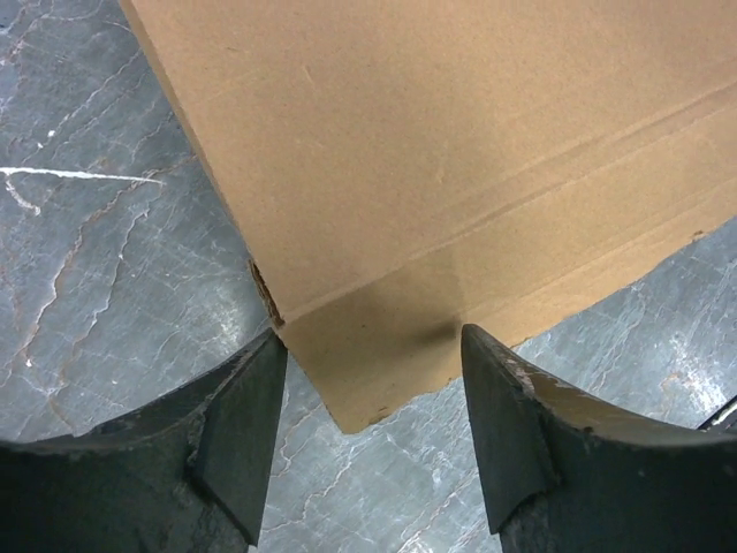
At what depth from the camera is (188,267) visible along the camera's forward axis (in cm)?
21.1

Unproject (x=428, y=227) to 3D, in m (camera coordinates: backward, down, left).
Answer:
(-0.141, -0.015, -0.017)

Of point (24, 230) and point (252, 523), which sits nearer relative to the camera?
point (252, 523)

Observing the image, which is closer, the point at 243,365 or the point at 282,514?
the point at 243,365

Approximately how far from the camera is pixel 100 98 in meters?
0.198

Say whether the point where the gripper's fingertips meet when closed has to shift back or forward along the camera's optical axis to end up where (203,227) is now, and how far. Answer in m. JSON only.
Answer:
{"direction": "forward", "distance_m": 0.061}

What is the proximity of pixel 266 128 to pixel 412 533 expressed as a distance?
0.726 feet

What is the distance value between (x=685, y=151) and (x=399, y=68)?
0.103m

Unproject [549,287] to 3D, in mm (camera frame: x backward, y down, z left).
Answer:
(-163, 4, -64)

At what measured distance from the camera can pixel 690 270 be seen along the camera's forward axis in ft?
0.861

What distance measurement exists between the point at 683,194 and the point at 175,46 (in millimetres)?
177

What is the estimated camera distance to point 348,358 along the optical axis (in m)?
0.152

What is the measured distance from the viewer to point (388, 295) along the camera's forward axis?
14.4cm

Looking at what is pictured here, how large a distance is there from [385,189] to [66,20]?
169 mm

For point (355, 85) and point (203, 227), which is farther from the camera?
point (203, 227)

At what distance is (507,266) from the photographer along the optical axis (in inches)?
5.99

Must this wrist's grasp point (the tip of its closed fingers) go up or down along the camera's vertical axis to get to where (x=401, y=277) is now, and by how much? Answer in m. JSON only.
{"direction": "up", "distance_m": 0.019}

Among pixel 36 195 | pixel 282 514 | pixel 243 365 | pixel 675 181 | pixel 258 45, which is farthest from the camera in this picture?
pixel 282 514

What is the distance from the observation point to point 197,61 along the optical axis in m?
0.133

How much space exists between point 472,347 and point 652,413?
203mm

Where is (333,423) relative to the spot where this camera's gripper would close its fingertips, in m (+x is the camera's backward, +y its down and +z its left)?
(-0.081, 0.057, 0.019)

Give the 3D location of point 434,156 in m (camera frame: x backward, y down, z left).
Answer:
(-0.141, -0.038, -0.019)

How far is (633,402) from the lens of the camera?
0.263 metres

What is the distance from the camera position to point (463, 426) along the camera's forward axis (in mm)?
244

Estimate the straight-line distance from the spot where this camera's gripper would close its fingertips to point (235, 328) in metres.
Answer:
0.095

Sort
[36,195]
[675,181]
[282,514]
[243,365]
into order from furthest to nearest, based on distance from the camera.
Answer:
1. [282,514]
2. [36,195]
3. [675,181]
4. [243,365]

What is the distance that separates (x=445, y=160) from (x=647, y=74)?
77 mm
